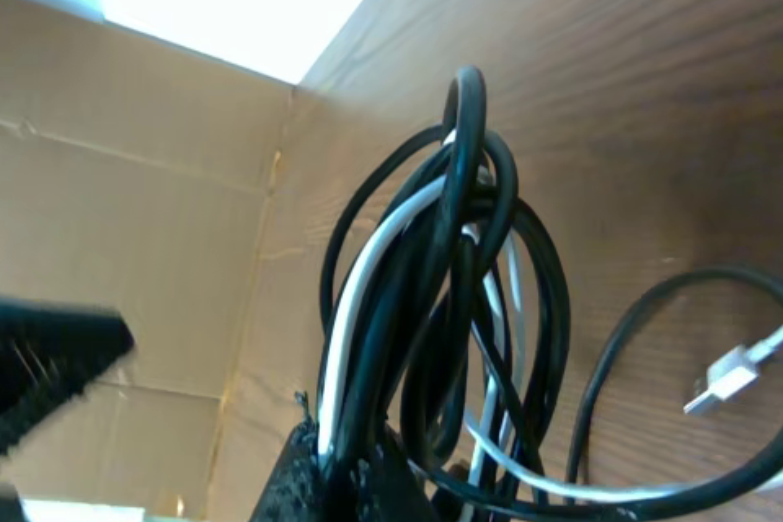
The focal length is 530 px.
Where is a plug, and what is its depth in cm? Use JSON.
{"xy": [731, 374], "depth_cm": 17.9}
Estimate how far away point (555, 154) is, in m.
0.285
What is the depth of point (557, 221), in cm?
27.3
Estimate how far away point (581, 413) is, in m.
0.231
